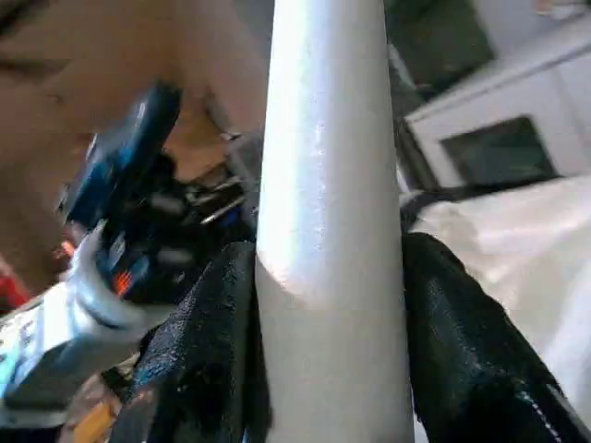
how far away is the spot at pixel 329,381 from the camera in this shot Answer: Approximately 7.3 cm.
